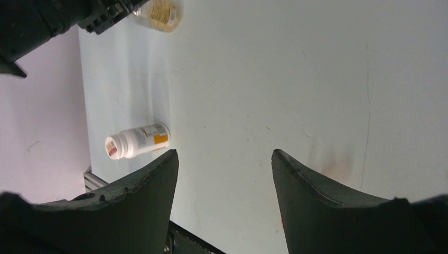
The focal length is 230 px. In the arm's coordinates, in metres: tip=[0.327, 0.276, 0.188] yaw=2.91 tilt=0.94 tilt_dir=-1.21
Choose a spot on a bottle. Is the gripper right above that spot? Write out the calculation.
Bottle: pixel (139, 140)
Going straight down, the gripper lands at: (307, 125)
Gap right in the image ≈ -0.257 m
Gap up in the image ≈ -0.039 m
Image right, in the arm's axes = (cos(yaw), sin(yaw)) = (cos(2.91), sin(2.91)) = (-0.973, 0.230)
Image up, in the arm's axes = (-sin(yaw), cos(yaw)) = (-0.230, -0.973)
Move = gap right · image right + gap up · image up = -0.257 · (-0.973, 0.230) + (-0.039) · (-0.230, -0.973) = (0.259, -0.021) m
Goal = tip + move = (0.327, 0.276) + (0.259, -0.021) = (0.586, 0.255) m
Distance to move = √(0.259² + (-0.021)²) = 0.260 m
Lined up (within 0.02 m)? 0.260 ≥ 0.02, so no
